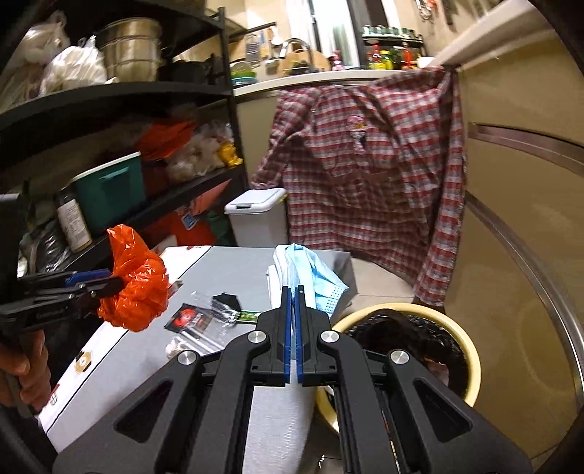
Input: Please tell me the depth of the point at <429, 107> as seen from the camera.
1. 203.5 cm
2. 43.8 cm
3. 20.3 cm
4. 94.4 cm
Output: 2
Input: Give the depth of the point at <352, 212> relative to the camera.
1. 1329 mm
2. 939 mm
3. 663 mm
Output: 2
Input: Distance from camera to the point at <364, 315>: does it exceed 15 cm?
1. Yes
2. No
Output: 1
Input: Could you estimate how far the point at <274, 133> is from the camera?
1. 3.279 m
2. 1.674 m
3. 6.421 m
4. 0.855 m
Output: 4
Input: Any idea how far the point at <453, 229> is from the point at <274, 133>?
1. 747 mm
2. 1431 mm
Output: 1
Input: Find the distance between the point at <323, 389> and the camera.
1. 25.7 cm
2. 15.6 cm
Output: 1
